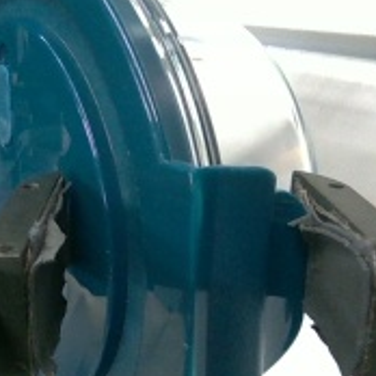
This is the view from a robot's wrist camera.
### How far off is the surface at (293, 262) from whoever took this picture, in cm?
Roughly 8.8 centimeters from the viewpoint.

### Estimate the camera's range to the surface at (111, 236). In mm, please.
Somewhere near 84 millimeters.

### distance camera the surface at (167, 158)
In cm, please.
Looks like 7.6 centimeters.

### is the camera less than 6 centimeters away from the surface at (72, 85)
Nope

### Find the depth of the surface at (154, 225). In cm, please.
It's roughly 7.9 centimeters from the lens.

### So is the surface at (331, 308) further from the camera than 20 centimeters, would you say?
Nope

